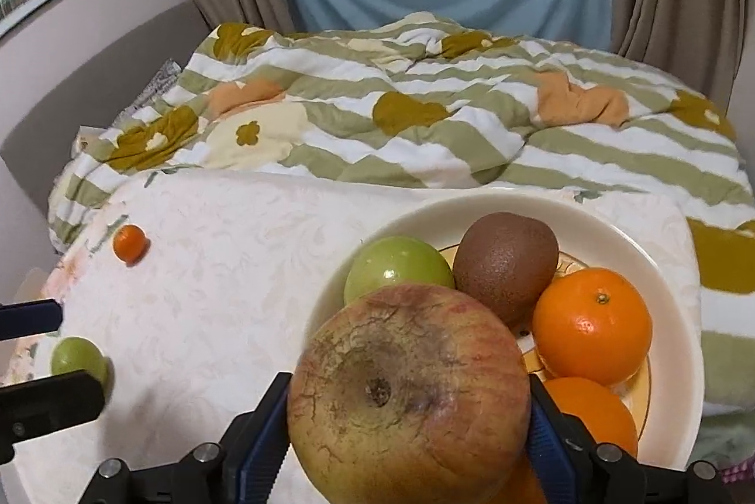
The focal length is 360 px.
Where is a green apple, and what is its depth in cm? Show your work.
Position in the image: (392, 259)
Endpoints: (348, 273), (444, 259)
Apparent span = √((444 − 348)² + (273 − 259)²) = 97 px
True span ≈ 4.6 cm
Distance = focal length × true span ÷ apparent span = 360 × 4.6 ÷ 97 = 17.1 cm
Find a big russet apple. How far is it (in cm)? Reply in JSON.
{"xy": [409, 401], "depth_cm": 7.7}
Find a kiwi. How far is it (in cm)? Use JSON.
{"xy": [506, 256], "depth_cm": 16.5}
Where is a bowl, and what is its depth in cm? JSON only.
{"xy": [665, 394], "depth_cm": 13.6}
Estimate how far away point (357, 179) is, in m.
0.494
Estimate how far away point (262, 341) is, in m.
0.212
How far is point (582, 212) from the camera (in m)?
0.185
